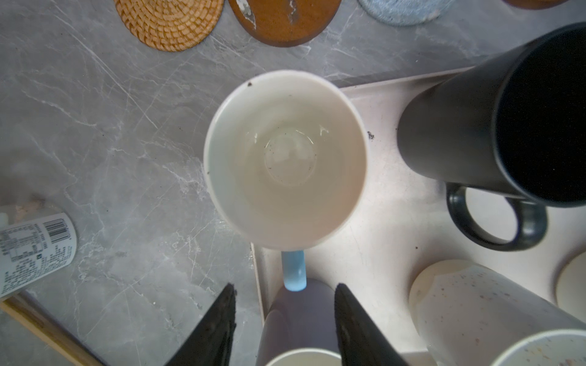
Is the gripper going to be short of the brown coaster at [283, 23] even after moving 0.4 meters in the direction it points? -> No.
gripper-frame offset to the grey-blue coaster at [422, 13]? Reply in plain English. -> Relative to the jaws and in their own frame, the grey-blue coaster at [422, 13] is 0.123 meters right, 0.129 meters up and 0.159 meters forward.
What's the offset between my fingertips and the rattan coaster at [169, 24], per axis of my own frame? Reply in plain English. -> In the tool frame, the rattan coaster at [169, 24] is offset from the fingertips by 0.106 meters left, 0.123 meters up and 0.174 meters forward.
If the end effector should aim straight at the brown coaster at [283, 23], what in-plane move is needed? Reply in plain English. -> The planar move that aligns the end effector with the brown coaster at [283, 23] is 0.001 meters right and 0.122 meters up.
